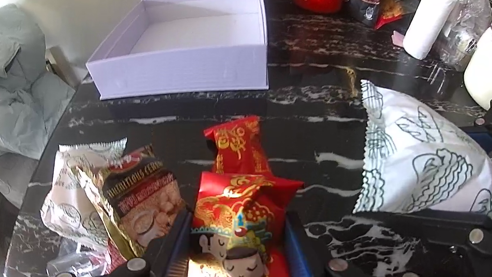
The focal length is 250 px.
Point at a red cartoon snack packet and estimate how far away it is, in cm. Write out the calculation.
Pixel: (237, 140)
Opposite edges: (216, 155), (260, 144)
Apparent size = √((260 − 216)² + (155 − 144)²) = 45 px
Actual size ≈ 4.0 cm
Depth = focal length × actual size ÷ apparent size = 250 × 4.0 ÷ 45 = 22.2 cm
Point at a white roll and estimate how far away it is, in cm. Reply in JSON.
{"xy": [420, 31], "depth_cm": 29.7}
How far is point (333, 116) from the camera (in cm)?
25.7
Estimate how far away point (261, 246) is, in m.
0.10
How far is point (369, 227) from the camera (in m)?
0.18
